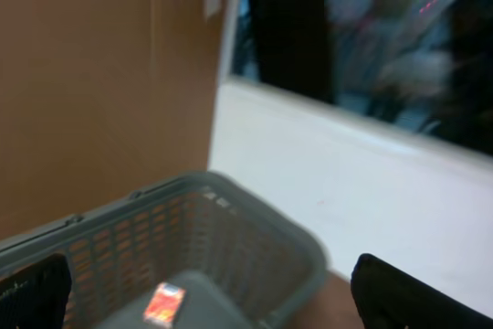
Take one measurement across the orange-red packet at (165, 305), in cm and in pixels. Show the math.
Real size ~ 5.6 cm
Endpoints: (150, 299), (177, 310)
Size in pixels = sqrt((177 - 150)**2 + (310 - 299)**2) = 29 px
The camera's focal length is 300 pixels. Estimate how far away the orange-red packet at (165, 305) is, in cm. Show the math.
Depth = focal length * real size / size in pixels = 300 * 5.6 / 29 = 57.9 cm
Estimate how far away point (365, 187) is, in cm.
62.8
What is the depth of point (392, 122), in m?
0.607
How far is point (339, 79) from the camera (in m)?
0.652
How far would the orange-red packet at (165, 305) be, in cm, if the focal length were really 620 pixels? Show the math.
Depth = focal length * real size / size in pixels = 620 * 5.6 / 29 = 119.7 cm
